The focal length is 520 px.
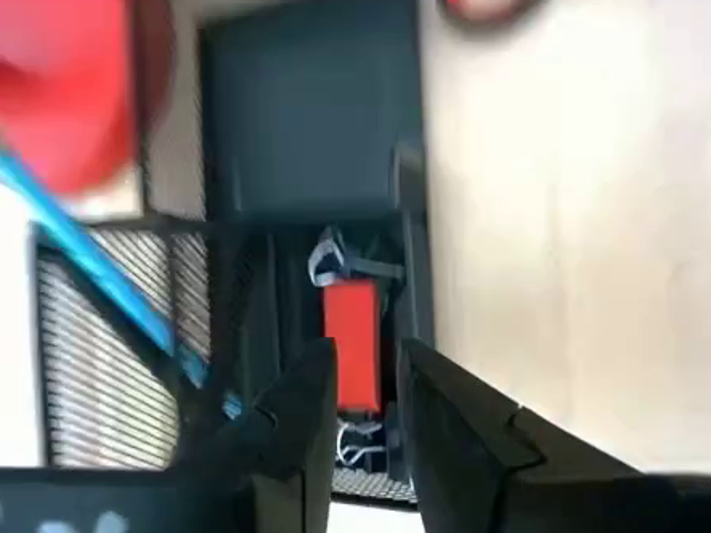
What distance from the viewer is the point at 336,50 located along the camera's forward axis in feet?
0.72

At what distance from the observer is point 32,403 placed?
282 mm

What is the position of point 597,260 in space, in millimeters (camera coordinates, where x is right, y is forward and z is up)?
(85, 190, 2)

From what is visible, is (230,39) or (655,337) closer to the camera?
(655,337)

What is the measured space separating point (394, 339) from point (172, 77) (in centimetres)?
16.2

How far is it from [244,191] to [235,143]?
2.3 cm

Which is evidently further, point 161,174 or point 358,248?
point 161,174

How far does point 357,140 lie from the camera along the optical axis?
0.21 metres

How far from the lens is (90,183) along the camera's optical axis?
0.26 meters

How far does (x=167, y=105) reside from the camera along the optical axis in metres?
0.24

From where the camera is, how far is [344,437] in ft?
0.64

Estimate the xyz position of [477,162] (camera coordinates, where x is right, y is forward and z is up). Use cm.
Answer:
(4.6, 20.3, 3.9)

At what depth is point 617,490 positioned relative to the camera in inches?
1.58

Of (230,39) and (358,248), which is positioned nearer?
(358,248)

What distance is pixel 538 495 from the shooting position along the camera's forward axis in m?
0.05

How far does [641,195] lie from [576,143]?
28mm

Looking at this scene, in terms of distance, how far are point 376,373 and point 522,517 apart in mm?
134

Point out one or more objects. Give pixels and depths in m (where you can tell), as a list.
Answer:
- light-blue pen (97, 267)
- small red block (350, 350): 0.189 m
